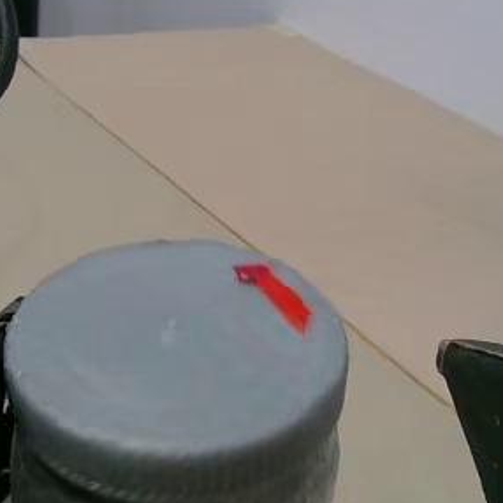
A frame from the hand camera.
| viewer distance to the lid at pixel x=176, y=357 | 3.6 inches |
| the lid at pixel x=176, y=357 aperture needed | 1.8 inches |
